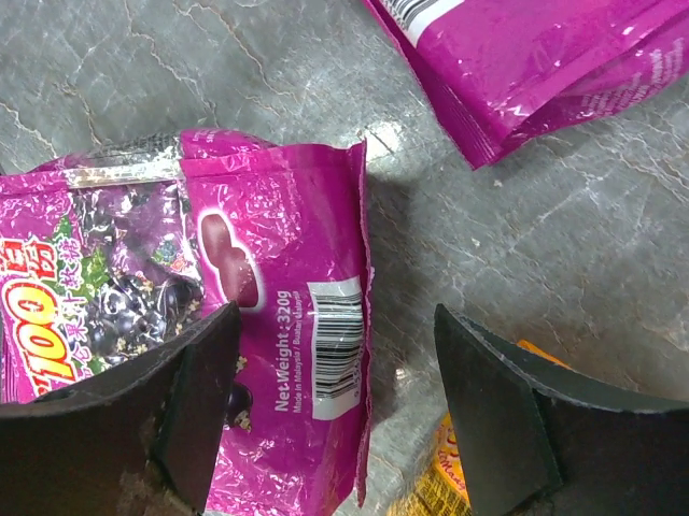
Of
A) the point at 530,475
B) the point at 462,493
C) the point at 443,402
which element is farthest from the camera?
the point at 443,402

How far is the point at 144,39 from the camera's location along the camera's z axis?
8.37 inches

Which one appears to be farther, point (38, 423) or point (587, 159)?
point (587, 159)

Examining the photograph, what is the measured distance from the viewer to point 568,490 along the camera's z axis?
0.066m

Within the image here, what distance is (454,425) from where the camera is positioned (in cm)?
12.8

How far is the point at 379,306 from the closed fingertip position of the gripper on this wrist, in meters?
0.046

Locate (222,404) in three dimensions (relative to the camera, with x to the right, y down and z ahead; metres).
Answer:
(-0.037, 0.045, 0.130)

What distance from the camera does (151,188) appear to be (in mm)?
151

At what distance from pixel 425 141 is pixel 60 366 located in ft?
0.592

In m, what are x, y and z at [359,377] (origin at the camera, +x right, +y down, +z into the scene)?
(0.005, 0.040, 0.140)

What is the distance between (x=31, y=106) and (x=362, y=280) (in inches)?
8.87

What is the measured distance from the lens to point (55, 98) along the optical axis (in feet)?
0.753

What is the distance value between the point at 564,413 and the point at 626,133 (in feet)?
0.467

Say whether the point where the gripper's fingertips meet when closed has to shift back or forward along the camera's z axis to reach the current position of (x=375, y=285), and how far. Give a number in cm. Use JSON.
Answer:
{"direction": "forward", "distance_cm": 4.2}

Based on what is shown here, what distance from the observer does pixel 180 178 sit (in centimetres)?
14.6

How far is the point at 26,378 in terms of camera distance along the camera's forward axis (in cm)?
18.1

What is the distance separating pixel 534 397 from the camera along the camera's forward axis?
0.250 feet

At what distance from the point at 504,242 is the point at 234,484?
5.42 inches

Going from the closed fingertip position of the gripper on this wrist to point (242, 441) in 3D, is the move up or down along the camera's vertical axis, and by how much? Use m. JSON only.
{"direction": "down", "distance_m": 0.040}

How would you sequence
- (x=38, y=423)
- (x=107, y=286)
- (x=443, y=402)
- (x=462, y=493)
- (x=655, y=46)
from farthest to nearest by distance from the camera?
1. (x=443, y=402)
2. (x=107, y=286)
3. (x=462, y=493)
4. (x=655, y=46)
5. (x=38, y=423)

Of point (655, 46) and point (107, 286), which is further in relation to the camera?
point (107, 286)

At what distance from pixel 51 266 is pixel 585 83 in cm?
19.8

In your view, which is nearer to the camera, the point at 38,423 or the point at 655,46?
the point at 38,423

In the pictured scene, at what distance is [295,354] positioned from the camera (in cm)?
13.8

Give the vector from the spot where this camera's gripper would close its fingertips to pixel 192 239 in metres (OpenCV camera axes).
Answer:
(-0.052, -0.028, 0.000)

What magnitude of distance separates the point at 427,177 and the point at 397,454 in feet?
0.416

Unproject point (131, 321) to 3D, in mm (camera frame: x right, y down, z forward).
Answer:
(-81, 24, 161)
